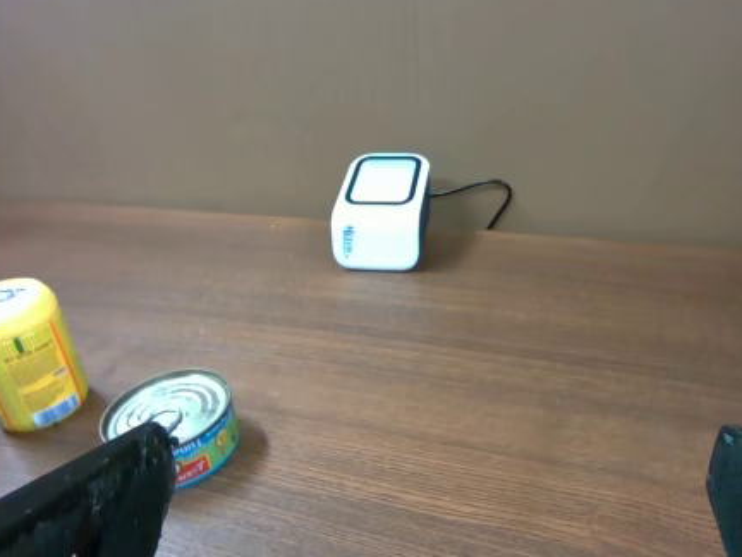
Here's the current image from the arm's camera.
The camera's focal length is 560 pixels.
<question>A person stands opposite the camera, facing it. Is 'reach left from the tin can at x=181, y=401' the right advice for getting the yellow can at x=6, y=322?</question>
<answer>no</answer>
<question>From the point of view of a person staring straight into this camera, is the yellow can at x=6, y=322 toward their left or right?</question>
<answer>right</answer>
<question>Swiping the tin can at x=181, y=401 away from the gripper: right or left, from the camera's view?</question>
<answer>left</answer>
